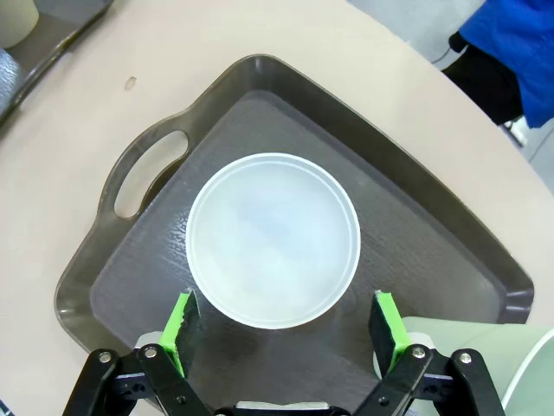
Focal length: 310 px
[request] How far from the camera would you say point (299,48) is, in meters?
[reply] 0.288
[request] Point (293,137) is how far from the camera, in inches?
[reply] 10.5
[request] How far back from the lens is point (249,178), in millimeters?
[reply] 215
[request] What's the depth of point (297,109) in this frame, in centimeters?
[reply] 27.3
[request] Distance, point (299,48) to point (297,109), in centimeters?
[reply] 7.5
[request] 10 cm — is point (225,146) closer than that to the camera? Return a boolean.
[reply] False
